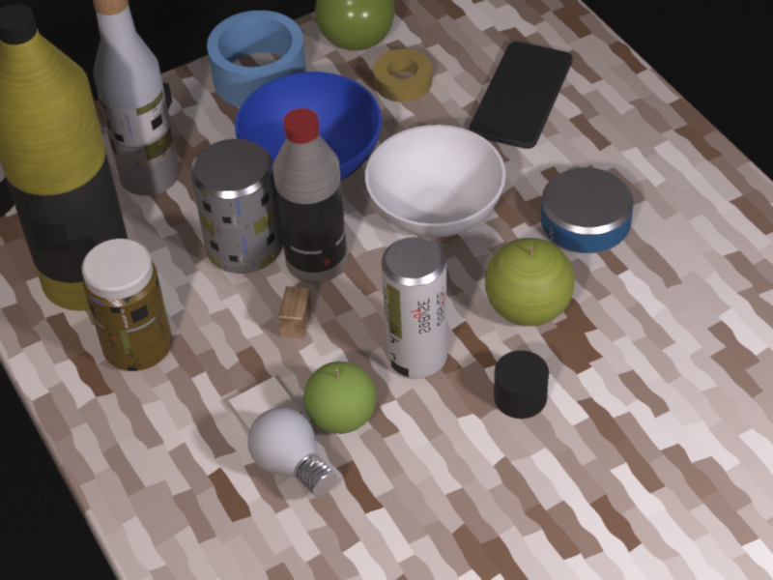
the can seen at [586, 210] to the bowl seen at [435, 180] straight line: 0.16 metres
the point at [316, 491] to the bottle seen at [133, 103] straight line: 0.41 metres
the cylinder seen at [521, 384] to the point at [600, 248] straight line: 0.19 metres
